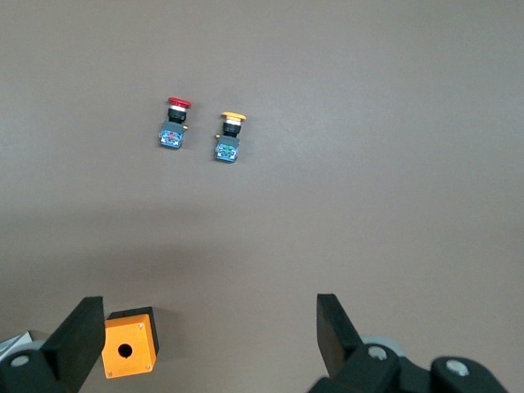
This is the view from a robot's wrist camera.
Query: Please state the horizontal and vertical adjustment that aligns the gripper's axis with the red-capped button.
[A] left by 7.5 cm, up by 11.8 cm [B] left by 7.5 cm, down by 11.8 cm [C] right by 7.5 cm, up by 11.8 cm [D] right by 7.5 cm, down by 11.8 cm
Result: [A] left by 7.5 cm, up by 11.8 cm
